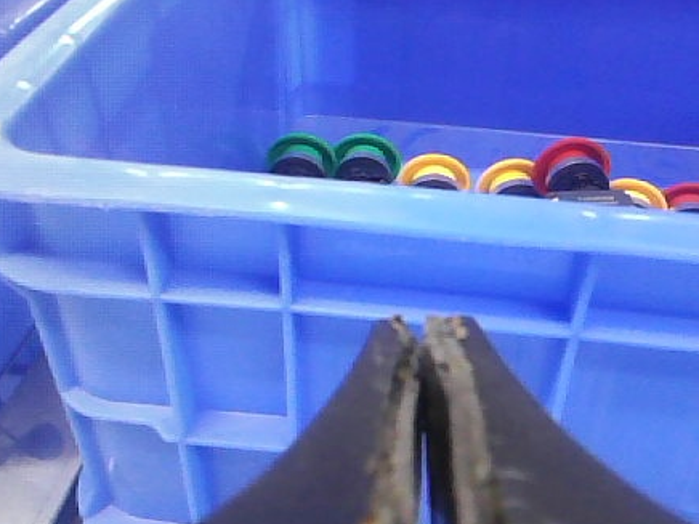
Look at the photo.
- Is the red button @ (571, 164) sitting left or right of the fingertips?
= right
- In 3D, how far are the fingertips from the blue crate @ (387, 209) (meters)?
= 0.054
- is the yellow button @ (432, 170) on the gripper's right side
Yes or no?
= Yes.
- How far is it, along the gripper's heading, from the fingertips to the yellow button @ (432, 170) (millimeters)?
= 289
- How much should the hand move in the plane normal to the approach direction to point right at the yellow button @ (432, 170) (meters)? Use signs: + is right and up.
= (0.011, -0.059)
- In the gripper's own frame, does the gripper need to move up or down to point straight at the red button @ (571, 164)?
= down
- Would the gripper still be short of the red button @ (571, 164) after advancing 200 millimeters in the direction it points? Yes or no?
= Yes.
